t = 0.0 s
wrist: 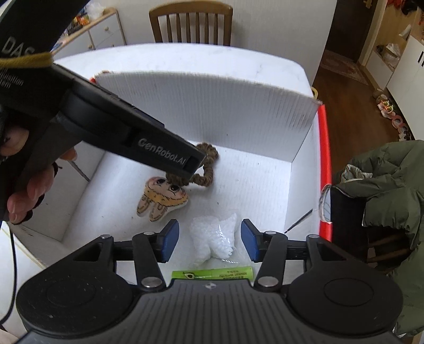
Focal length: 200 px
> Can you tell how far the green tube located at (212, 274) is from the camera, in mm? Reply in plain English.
178 millimetres or so.
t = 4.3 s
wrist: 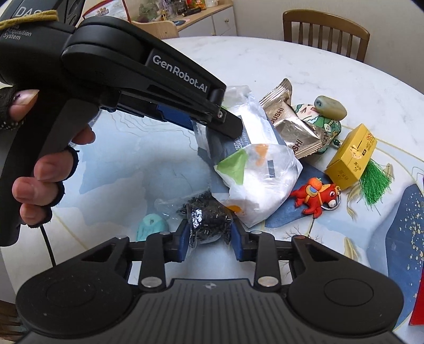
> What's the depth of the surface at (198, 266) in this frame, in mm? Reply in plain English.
It's about 167 millimetres away.
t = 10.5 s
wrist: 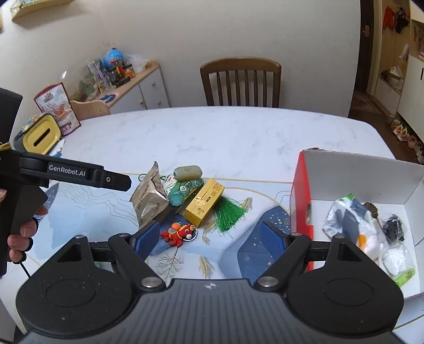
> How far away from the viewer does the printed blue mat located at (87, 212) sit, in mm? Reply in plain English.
369 millimetres.
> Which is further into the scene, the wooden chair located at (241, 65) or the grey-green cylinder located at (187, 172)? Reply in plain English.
The wooden chair is the more distant one.
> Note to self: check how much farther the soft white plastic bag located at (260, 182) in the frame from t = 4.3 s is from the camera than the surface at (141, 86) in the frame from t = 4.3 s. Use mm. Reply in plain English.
I'd say 73 millimetres.
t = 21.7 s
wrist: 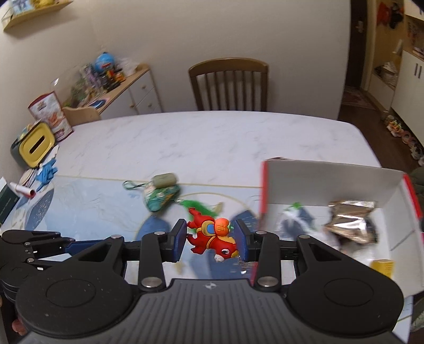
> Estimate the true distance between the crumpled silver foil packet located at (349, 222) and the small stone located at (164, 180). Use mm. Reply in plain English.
330 millimetres or so.
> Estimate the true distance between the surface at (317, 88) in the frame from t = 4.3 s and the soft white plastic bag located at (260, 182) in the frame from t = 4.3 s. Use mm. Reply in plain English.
Best guess: 251 millimetres.
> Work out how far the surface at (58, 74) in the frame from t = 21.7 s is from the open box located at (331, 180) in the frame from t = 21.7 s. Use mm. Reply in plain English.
The distance is about 1235 millimetres.
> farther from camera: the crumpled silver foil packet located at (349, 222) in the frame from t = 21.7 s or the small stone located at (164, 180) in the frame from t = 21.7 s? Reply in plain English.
The small stone.
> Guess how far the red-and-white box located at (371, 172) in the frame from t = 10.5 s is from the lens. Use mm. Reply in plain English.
It's 243 millimetres away.
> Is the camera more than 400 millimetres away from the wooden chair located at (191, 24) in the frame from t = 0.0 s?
yes
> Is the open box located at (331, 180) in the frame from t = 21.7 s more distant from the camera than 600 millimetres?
no
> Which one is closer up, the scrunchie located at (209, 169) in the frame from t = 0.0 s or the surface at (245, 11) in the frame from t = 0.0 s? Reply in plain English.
Looks like the scrunchie located at (209, 169) in the frame from t = 0.0 s.
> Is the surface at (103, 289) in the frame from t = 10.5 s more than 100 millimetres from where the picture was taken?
no
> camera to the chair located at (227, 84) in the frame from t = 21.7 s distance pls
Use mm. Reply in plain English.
I'd say 1079 millimetres.
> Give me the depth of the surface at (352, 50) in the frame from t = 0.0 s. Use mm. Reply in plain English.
Its depth is about 1729 millimetres.
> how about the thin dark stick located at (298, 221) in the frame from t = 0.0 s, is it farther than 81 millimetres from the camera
yes
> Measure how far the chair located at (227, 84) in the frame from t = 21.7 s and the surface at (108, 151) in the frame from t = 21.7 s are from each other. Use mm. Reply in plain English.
That's roughly 816 millimetres.
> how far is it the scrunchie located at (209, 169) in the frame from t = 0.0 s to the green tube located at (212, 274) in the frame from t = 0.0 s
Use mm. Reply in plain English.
Straight line: 120 millimetres.
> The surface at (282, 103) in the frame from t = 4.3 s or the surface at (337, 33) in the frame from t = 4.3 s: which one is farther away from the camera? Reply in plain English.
The surface at (337, 33) in the frame from t = 4.3 s is the farther one.
